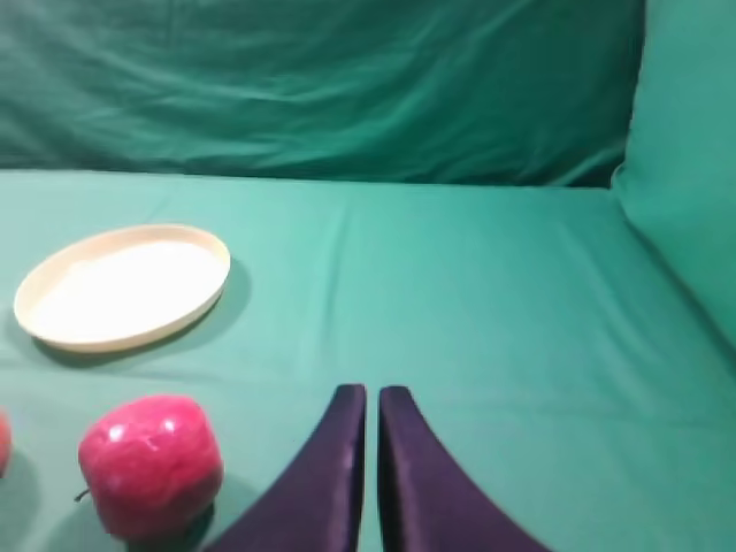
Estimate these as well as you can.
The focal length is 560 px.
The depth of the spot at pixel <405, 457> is 8.8 cm.
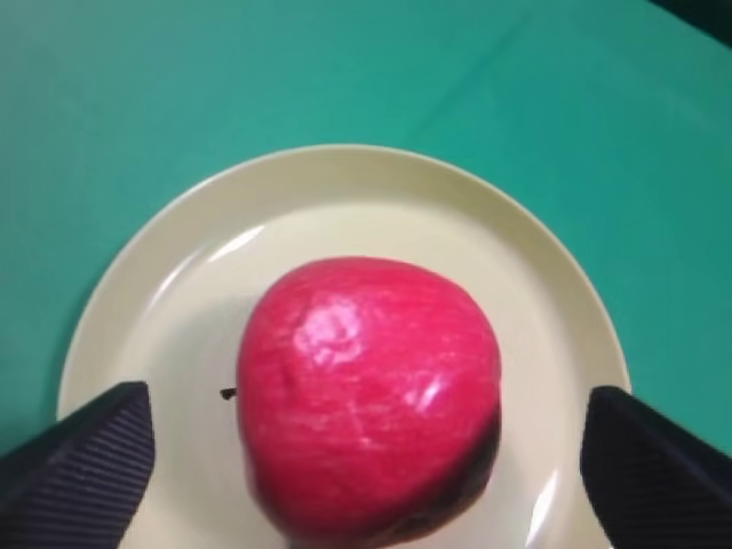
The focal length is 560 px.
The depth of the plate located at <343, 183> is 21.3 cm.
